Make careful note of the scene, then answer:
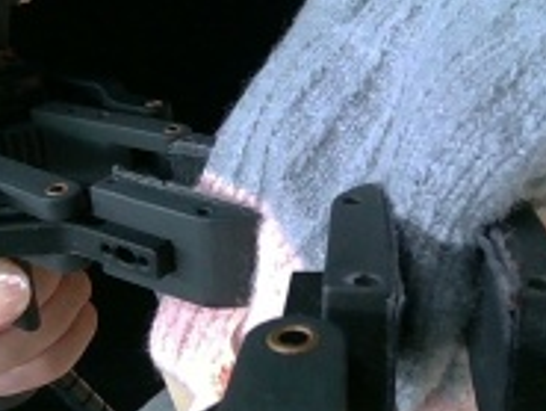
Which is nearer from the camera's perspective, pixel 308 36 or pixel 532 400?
pixel 532 400

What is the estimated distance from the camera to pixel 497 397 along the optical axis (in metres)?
0.07

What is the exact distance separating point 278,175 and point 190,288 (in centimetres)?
3.4

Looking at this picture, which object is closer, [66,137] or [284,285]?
[284,285]

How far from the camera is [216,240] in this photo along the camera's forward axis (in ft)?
0.47

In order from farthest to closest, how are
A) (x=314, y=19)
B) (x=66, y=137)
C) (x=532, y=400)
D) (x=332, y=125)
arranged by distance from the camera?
(x=66, y=137), (x=314, y=19), (x=332, y=125), (x=532, y=400)

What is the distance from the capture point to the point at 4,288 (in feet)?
0.58

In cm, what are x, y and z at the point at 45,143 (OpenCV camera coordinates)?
(-6.7, -1.9, 20.3)

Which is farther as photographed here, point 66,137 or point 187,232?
point 66,137

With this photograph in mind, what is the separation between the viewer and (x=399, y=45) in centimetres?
11.9

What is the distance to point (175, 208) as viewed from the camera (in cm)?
14.5

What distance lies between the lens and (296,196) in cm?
13.8

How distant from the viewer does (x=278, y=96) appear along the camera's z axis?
0.452 feet

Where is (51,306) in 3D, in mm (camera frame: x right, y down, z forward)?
(-72, 33, 226)

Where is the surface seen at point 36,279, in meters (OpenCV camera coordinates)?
(-0.072, 0.023, 0.210)

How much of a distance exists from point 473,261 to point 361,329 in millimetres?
26

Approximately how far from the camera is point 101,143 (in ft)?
0.64

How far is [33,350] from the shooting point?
0.737ft

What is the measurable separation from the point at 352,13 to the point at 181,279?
72 millimetres

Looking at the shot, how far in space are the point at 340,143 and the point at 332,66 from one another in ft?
0.06

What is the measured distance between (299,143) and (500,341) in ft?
0.24

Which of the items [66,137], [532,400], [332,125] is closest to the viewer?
[532,400]

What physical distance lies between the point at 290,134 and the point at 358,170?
0.102 ft
